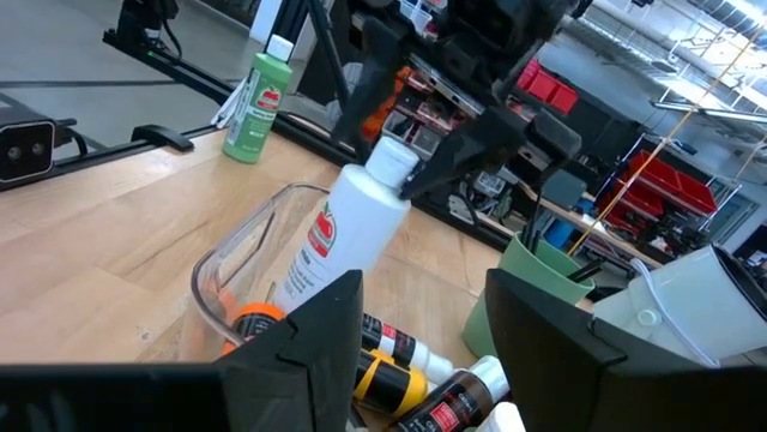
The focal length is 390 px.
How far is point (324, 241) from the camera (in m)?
0.259
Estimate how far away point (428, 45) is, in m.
0.259
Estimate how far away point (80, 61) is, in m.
2.547
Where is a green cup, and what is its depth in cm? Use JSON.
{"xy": [544, 269], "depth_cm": 34.1}
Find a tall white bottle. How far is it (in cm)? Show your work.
Location: (363, 214)
Endpoints: (318, 214), (383, 249)
Size in the image = sqrt((383 - 318)**2 + (249 - 214)**2) = 74 px
Actual size ~ 4.9 cm
Distance from the camera = focal length * actual size / size in the image = 390 * 4.9 / 74 = 25.8 cm
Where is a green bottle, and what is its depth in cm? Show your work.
Location: (267, 79)
Endpoints: (238, 160), (283, 39)
Size in the image = sqrt((283 - 238)**2 + (160 - 39)**2) = 129 px
Actual size ~ 16.1 cm
Distance from the camera = focal length * actual size / size in the image = 390 * 16.1 / 129 = 48.7 cm
